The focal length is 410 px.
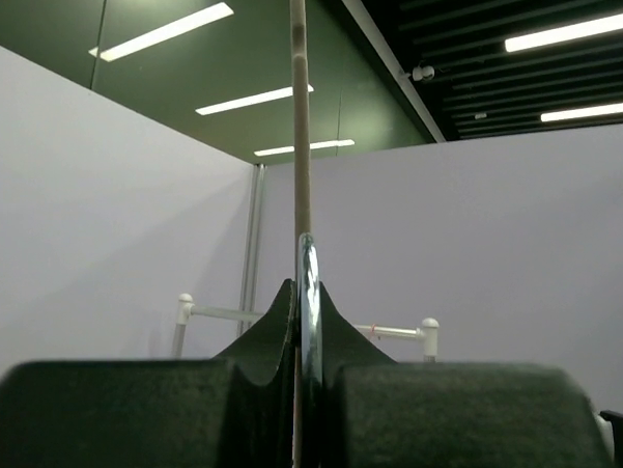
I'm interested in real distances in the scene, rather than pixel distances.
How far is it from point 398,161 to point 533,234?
13.71 inches

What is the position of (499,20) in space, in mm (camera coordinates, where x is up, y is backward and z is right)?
(1133, -2138, 995)

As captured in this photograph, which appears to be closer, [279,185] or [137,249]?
[137,249]

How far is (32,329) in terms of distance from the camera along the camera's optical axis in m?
0.679

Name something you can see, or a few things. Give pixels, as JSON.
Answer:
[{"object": "silver hook", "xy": [308, 268]}]

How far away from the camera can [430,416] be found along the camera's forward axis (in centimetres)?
3.1

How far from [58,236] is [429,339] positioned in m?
0.683

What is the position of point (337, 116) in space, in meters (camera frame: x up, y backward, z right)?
(0.682, -2.363, 0.151)

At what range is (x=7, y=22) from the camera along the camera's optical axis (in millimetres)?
876

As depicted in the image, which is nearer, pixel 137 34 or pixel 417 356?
pixel 417 356

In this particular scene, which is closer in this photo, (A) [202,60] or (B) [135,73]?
(B) [135,73]

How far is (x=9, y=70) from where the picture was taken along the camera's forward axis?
66.9 centimetres

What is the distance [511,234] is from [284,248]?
1.857 feet

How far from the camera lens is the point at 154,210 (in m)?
0.895

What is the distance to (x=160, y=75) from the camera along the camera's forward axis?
1297 millimetres

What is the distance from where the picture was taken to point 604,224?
76.5 cm

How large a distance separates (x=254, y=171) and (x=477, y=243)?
0.652m

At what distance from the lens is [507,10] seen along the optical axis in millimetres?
2121
